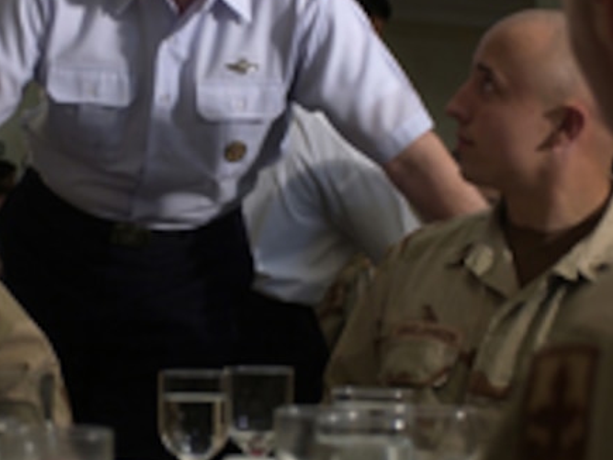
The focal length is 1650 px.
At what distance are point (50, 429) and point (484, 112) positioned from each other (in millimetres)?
1699

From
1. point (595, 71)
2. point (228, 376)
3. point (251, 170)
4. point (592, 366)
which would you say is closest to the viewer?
point (592, 366)

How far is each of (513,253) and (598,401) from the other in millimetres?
1987

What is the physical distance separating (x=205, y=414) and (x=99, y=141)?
4.46ft

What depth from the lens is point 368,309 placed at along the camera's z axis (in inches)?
122

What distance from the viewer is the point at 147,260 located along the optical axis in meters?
3.29

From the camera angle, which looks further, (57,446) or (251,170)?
(251,170)

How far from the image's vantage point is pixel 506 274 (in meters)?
2.89

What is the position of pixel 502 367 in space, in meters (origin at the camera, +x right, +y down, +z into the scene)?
(0.32, 0.23, 2.80)

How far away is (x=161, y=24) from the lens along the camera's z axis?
3272mm

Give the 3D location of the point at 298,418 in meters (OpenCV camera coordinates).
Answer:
(-0.01, 0.17, 1.47)

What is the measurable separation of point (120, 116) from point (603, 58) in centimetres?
211

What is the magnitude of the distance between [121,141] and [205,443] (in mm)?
1362

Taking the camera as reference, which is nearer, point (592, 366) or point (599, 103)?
point (592, 366)

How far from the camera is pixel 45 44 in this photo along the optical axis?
3255mm

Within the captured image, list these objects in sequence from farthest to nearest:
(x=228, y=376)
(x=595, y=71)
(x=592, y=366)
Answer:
(x=228, y=376) > (x=595, y=71) > (x=592, y=366)

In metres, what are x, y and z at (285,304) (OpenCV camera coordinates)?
(-0.05, 0.17, 3.72)

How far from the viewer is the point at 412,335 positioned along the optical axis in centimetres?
295

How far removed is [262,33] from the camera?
3.29 metres

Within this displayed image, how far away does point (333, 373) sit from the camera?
121 inches

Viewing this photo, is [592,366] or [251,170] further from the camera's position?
[251,170]

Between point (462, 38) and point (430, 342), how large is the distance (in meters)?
12.2

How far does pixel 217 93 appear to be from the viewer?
128 inches
